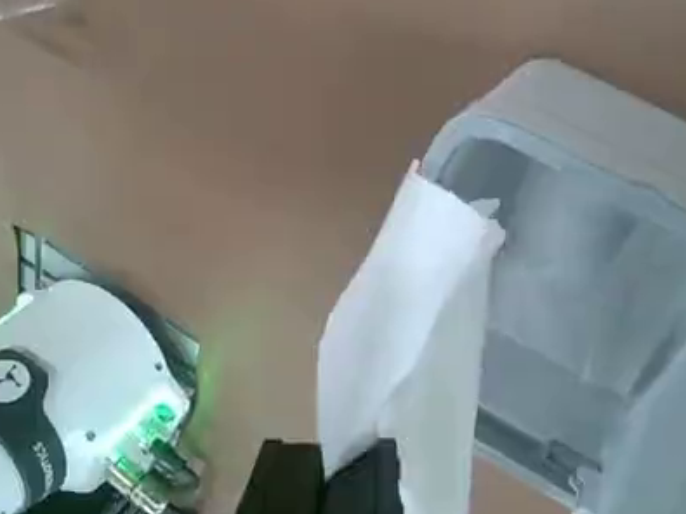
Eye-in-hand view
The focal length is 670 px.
[INFO] real distance the spot at 148,28 to the bin @ 645,346: 35.2 centimeters.
[INFO] real distance the spot at 525,325 to the spot at 124,408: 32.8 centimeters.
[INFO] real distance the spot at 257,428 to the spot at 534,179: 34.0 centimeters.
[INFO] real distance the spot at 318,77 to the spot at 374,32: 4.6 centimeters.
[INFO] deeper object, the spot at 148,28 vs the bin @ 645,346: The spot at 148,28.
[INFO] the spot at 318,77 depth value: 39.2 centimeters.
